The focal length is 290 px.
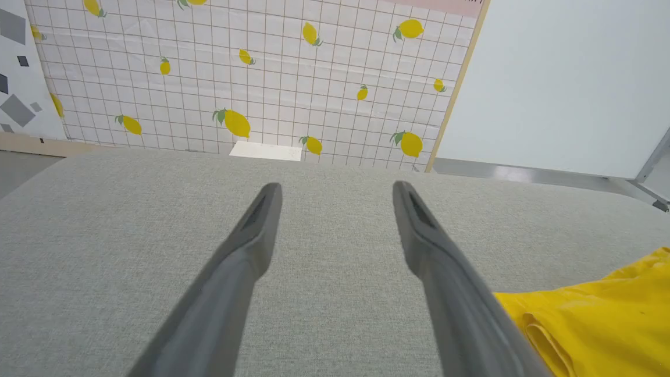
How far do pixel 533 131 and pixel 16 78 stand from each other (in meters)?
1.842

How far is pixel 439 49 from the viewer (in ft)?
2.658

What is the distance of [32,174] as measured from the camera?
0.821 m

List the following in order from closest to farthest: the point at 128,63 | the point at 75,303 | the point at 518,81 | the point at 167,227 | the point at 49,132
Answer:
the point at 75,303 → the point at 167,227 → the point at 128,63 → the point at 49,132 → the point at 518,81

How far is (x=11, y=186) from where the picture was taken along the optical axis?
30.19 inches

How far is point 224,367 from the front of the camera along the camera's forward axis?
64 mm

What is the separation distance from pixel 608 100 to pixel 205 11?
5.018ft

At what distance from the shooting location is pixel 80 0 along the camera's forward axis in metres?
0.662

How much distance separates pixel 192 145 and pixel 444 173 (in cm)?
102.7

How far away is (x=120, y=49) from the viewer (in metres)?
0.742

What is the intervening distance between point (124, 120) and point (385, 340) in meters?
1.012

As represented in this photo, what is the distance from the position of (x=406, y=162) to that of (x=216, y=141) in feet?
2.161

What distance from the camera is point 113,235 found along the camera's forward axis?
0.265 m

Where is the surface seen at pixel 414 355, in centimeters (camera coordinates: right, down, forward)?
(5.9, 12.4, 21.7)

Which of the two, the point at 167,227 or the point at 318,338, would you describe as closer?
the point at 318,338

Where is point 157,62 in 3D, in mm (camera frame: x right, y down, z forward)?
(-511, -363, 769)

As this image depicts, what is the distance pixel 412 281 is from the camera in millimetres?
272

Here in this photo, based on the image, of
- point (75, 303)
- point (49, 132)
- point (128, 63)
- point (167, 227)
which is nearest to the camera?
point (75, 303)

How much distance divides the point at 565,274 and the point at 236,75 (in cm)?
85.1

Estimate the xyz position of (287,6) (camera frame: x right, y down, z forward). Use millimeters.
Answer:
(-126, -485, 718)

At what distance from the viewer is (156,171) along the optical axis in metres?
0.367

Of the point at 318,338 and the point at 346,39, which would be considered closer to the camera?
the point at 318,338

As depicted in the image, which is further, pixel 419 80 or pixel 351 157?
pixel 351 157
